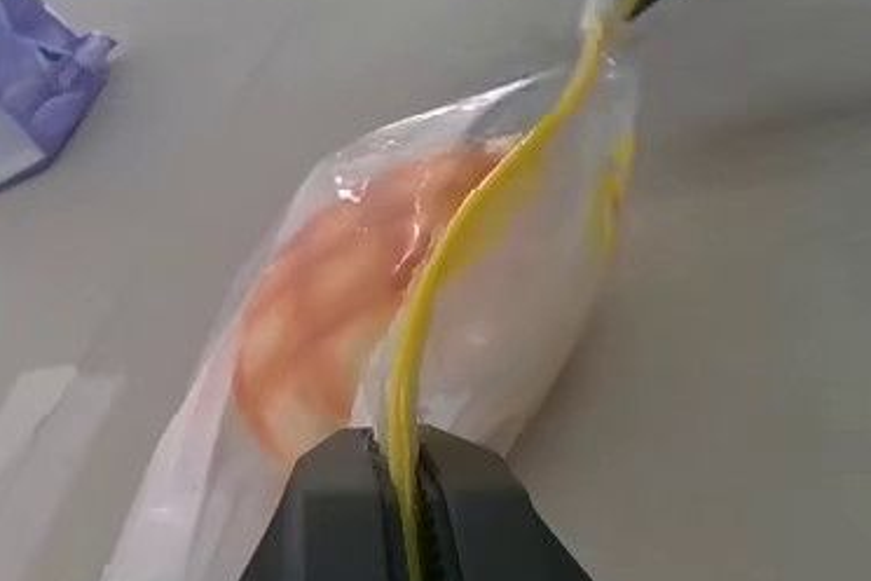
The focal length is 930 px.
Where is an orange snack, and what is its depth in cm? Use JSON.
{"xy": [321, 308], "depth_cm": 20.2}
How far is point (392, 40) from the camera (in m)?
0.37
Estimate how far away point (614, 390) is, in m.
0.20
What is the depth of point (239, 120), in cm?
39.9
